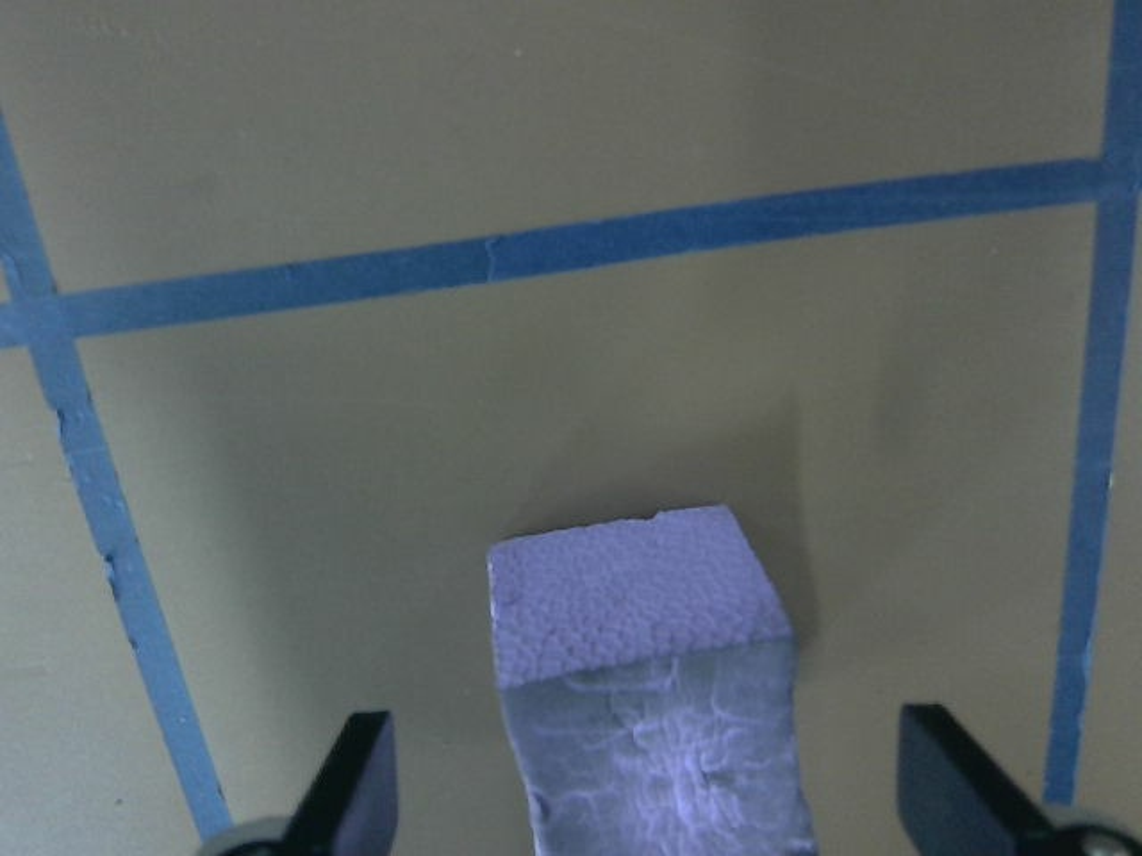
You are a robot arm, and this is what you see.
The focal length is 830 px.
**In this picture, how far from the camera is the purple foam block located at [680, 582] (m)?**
0.176 m

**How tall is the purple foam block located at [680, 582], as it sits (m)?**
0.053 m

